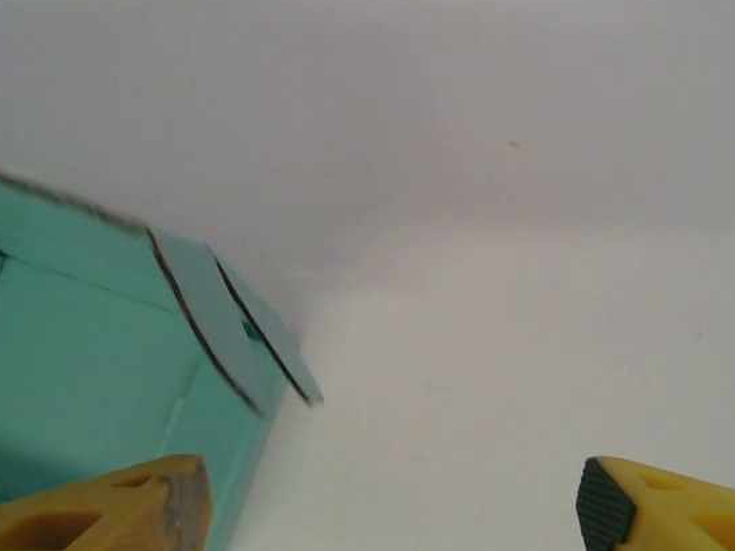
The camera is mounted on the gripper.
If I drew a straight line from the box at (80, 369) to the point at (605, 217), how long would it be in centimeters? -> 26.0 centimeters.
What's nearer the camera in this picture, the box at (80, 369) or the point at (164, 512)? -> The point at (164, 512).
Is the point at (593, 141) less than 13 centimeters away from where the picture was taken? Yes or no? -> No.
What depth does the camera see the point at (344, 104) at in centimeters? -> 26.7 centimeters.
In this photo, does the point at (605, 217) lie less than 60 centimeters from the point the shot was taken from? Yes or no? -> Yes.
